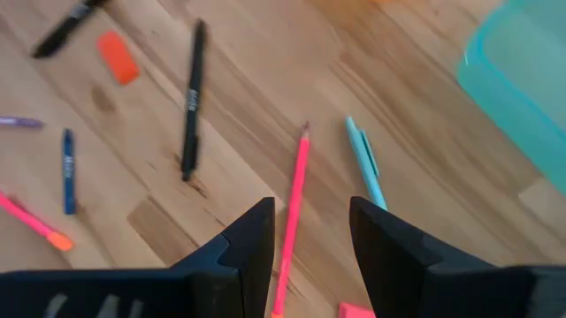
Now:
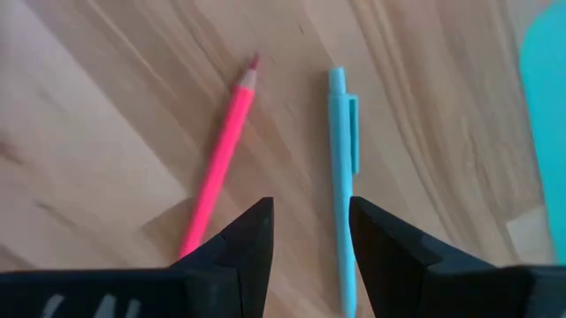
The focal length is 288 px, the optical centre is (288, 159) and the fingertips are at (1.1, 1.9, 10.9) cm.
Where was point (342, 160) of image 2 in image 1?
[366, 169]
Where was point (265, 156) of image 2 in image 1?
[323, 176]
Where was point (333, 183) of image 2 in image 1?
[366, 186]
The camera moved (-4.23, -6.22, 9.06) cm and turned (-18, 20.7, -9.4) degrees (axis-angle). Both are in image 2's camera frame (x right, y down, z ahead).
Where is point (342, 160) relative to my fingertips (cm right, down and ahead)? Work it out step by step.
Match in image 1: (366, 169)
Lens distortion: small
With the camera's turn undone = (366, 169) rotated by (18, -20.7, 9.4) degrees = (265, 81)
Shift in y = 81 − 160 = -79 px
Pixels from centre = 81 − 159 = -78 px
Depth = (focal length × move down − pixels from centre × move ahead) ÷ shift = (288 × (-6.22) − (-78) × 9.06) ÷ (-79) = (-1791.36 − (-706.68)) ÷ (-79) = -1084.68 ÷ (-79) = 13.7 cm
Right of the camera = (x − centre x) × depth ÷ focal length = (342 − 288) × 13.7 ÷ 288 = 2.6 cm
Down from the camera = (y − centre y) × depth ÷ focal length = (160 − 159) × 13.7 ÷ 288 = 0.0 cm
From the fingertips = (right, down, depth) − fingertips = (2.6, 0.0, 13.7) − (1.1, 1.9, 10.9) = (1.5, -1.9, 2.8) cm
Between the fingers? no
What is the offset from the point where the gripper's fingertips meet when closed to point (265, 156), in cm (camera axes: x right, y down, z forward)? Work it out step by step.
Match in image 1: (323, 176)
Lens distortion: small
With the camera's turn undone = (323, 176) rotated by (18, -20.7, 9.4) degrees = (221, 79)
Shift in y = 79 − 156 = -77 px
Pixels from centre = 79 − 159 = -80 px
Depth = (focal length × move down − pixels from centre × move ahead) ÷ shift = (288 × (-6.22) − (-80) × 9.06) ÷ (-77) = (-1791.36 − (-724.8)) ÷ (-77) = -1066.56 ÷ (-77) = 13.9 cm
Right of the camera = (x − centre x) × depth ÷ focal length = (265 − 288) × 13.9 ÷ 288 = -1.1 cm
Down from the camera = (y − centre y) × depth ÷ focal length = (156 − 159) × 13.9 ÷ 288 = -0.1 cm
From the fingertips = (right, down, depth) − fingertips = (-1.1, -0.1, 13.9) − (1.1, 1.9, 10.9) = (-2.2, -2.0, 3.0) cm
Between the fingers? no
